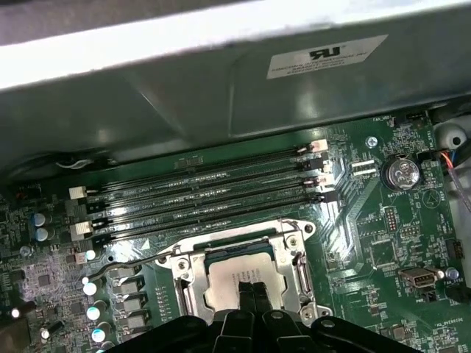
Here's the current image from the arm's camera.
the single coin battery located at <401, 174> span across = 23 mm.
the cpu cover located at <294, 273> to the single coin battery located at <401, 174> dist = 93 mm.
